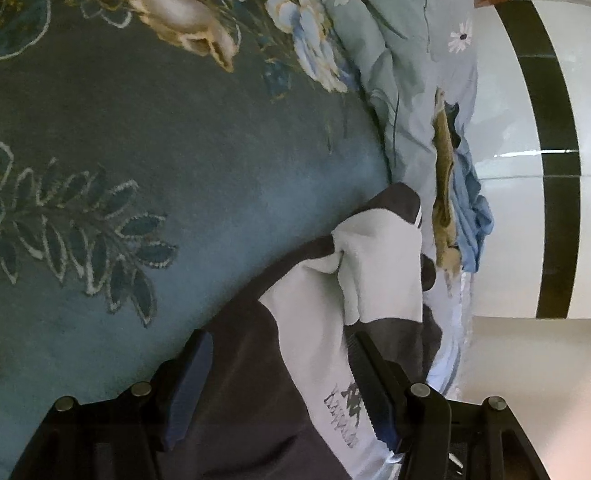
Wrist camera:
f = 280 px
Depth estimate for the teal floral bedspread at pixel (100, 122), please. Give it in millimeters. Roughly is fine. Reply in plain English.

Roughly 108 mm.

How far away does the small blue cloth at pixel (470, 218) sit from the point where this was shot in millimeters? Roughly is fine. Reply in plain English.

Looks like 549 mm.

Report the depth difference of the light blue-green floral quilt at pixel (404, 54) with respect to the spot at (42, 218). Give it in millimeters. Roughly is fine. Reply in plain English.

It's 232 mm deeper.

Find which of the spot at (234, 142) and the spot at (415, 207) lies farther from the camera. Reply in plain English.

The spot at (415, 207) is further away.

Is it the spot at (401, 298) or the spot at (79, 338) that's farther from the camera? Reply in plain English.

The spot at (401, 298) sits farther back.

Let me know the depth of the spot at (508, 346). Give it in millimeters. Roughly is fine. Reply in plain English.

It's roughly 2384 mm from the lens.

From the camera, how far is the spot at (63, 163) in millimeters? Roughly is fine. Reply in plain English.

Its depth is about 93 mm.

